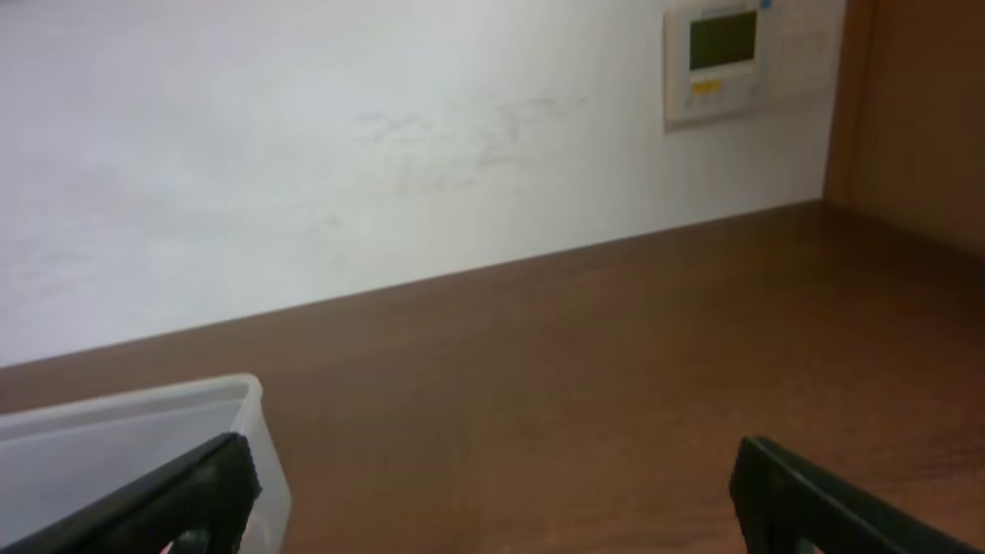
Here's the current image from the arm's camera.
Q: Straight-line distance, gripper fingertips to the container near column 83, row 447? A rough figure will do.
A: About 0.34 m.
